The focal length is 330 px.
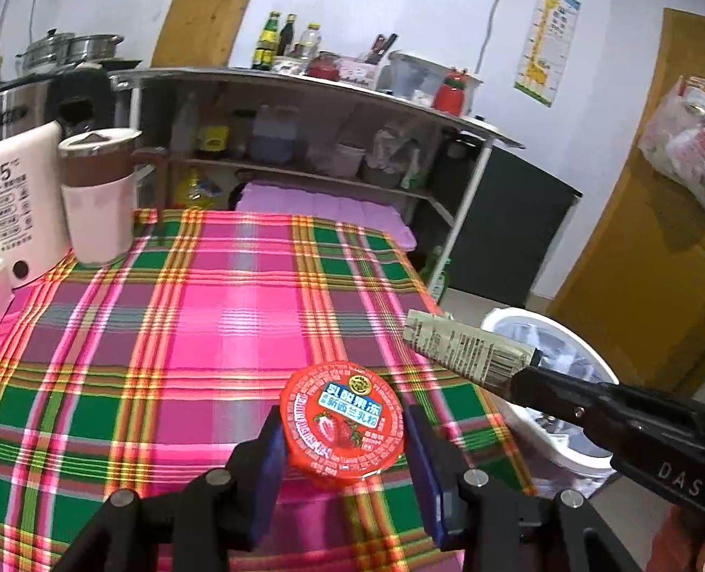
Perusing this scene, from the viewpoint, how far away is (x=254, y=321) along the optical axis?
0.28 meters

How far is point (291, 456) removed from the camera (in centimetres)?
9.5

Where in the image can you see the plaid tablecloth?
(188,334)

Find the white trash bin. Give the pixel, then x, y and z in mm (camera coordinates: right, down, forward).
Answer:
(561,334), at (298, 61, 404)

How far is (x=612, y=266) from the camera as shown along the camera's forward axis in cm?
119.2

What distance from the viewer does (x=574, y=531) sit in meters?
0.05

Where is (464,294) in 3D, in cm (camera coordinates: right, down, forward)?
(52.0, 3.1, 148.7)

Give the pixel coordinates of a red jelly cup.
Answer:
(342, 425)

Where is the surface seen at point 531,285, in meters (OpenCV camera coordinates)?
(0.876, -0.023, 1.472)

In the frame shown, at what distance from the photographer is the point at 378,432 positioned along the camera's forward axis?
0.346 ft

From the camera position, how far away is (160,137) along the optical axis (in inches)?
35.99

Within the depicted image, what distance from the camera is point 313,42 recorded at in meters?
0.89

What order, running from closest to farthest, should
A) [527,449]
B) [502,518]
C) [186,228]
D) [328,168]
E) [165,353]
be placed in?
1. [502,518]
2. [165,353]
3. [527,449]
4. [186,228]
5. [328,168]

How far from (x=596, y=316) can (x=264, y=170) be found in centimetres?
155.5

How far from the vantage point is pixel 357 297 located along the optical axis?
34.2 cm

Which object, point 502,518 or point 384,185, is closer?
point 502,518

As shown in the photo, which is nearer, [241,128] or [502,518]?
[502,518]

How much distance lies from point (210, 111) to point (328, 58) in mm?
431

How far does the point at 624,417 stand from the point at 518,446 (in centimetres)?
19.2

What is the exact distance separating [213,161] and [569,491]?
120.9cm
